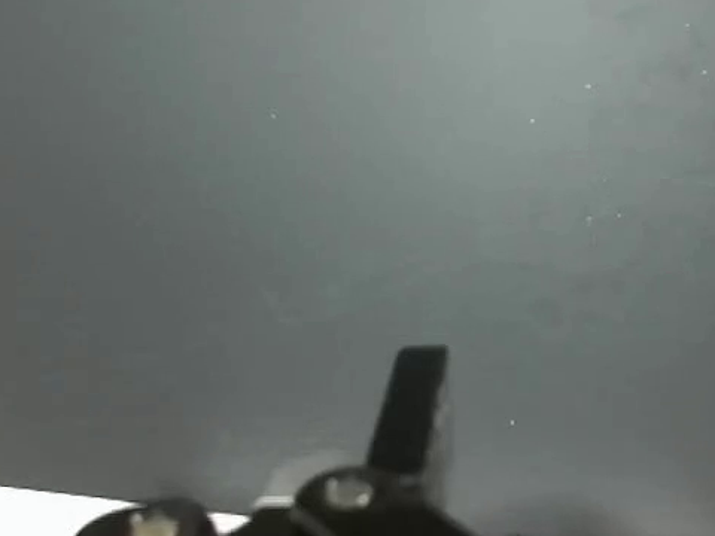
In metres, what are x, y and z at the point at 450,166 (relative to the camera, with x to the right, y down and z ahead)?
(0.056, -0.061, 0.651)

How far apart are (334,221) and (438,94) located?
11.0cm

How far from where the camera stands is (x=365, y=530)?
11.2 centimetres

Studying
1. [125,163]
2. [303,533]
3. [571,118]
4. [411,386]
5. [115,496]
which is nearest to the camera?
[303,533]

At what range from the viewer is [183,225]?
705 mm

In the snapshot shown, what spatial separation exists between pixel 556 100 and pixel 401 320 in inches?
7.39

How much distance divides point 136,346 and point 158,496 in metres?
0.14

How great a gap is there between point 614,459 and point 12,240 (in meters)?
0.42

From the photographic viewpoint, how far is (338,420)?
0.78m

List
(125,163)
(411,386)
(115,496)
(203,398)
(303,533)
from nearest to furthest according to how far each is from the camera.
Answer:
1. (303,533)
2. (411,386)
3. (125,163)
4. (203,398)
5. (115,496)

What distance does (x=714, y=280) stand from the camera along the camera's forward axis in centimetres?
66.8

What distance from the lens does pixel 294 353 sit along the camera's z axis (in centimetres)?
75.1

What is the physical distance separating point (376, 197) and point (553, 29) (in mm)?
152

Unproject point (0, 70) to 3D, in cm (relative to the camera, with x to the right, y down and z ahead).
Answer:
(-19.8, -11.2, 66.5)

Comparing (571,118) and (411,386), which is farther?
(571,118)

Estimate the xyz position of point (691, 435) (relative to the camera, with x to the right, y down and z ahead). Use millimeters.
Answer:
(234, 118, 742)

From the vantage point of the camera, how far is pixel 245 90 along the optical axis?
646 mm

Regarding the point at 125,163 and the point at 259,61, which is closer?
the point at 259,61

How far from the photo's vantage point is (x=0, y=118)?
68.3cm

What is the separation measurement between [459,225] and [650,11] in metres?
0.18

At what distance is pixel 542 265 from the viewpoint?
0.68 metres

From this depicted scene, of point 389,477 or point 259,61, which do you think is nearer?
point 389,477

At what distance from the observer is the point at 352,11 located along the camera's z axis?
1.993 feet
